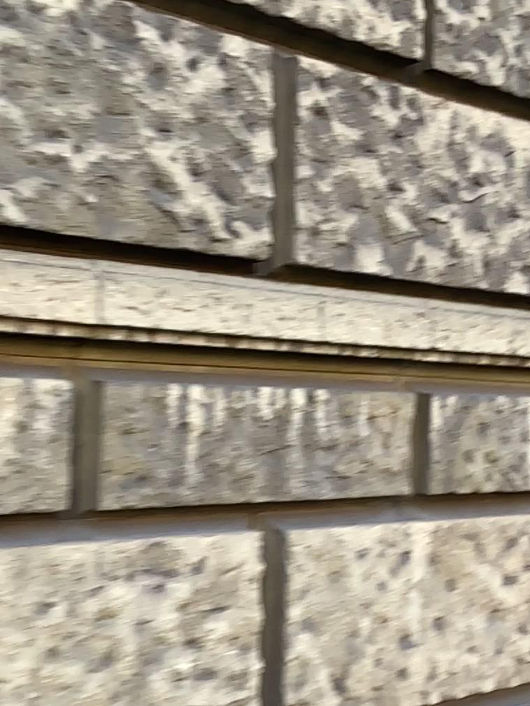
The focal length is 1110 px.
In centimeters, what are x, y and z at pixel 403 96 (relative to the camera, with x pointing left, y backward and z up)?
(-33, -264, 61)

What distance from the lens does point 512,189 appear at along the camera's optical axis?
285cm

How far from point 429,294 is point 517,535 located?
0.68 meters

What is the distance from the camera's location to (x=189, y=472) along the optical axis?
2.23 meters

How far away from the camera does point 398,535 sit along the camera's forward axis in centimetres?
258

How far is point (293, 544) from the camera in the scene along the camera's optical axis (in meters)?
2.38

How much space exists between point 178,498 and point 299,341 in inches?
18.0

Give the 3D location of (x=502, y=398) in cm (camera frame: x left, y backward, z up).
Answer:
(-62, -286, -12)

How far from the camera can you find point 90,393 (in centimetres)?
210

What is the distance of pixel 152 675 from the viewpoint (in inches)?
84.6

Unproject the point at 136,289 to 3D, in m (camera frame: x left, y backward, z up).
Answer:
(0.24, -2.13, 0.12)

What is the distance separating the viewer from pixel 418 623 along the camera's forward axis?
2620 millimetres

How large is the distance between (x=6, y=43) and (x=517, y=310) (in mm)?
1453

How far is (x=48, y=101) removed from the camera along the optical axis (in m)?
2.06

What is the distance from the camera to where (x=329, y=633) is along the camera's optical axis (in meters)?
2.45
